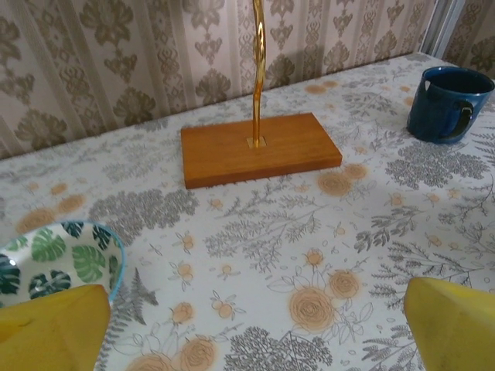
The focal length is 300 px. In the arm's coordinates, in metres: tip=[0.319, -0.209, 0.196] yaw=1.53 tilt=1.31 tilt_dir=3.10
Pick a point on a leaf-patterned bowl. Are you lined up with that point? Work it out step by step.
Leaf-patterned bowl: pixel (58, 259)
Going straight down, the gripper lands: below the picture
Offset right in the picture ≈ -0.189 m
Offset up in the picture ≈ 0.122 m
Picture right, in the arm's axes = (cos(yaw), sin(yaw)) = (cos(1.53), sin(1.53)) = (0.041, 0.999)
Picture up, in the arm's axes = (-sin(yaw), cos(yaw)) = (-0.999, 0.041)
Move = offset right × picture right + offset up × picture up = -0.189 × (0.041, 0.999) + 0.122 × (-0.999, 0.041) = (-0.130, -0.184) m
Goal = tip + move = (0.319, -0.209) + (-0.130, -0.184) = (0.189, -0.393) m
Distance to move = √((-0.130)² + (-0.184)²) = 0.225 m
Lined up (within 0.02 m)? 0.225 ≥ 0.02, so no
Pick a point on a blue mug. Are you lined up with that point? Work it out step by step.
Blue mug: pixel (445, 104)
Going straight down, the gripper lands: below the picture
Offset right in the picture ≈ 0.258 m
Offset up in the picture ≈ 0.325 m
Picture right, in the arm's axes = (cos(yaw), sin(yaw)) = (cos(1.53), sin(1.53)) = (0.041, 0.999)
Picture up, in the arm's axes = (-sin(yaw), cos(yaw)) = (-0.999, 0.041)
Move = offset right × picture right + offset up × picture up = 0.258 × (0.041, 0.999) + 0.325 × (-0.999, 0.041) = (-0.314, 0.271) m
Goal = tip + move = (0.319, -0.209) + (-0.314, 0.271) = (0.005, 0.062) m
Distance to move = √((-0.314)² + 0.271²) = 0.415 m
Lined up (within 0.02 m)? 0.415 ≥ 0.02, so no
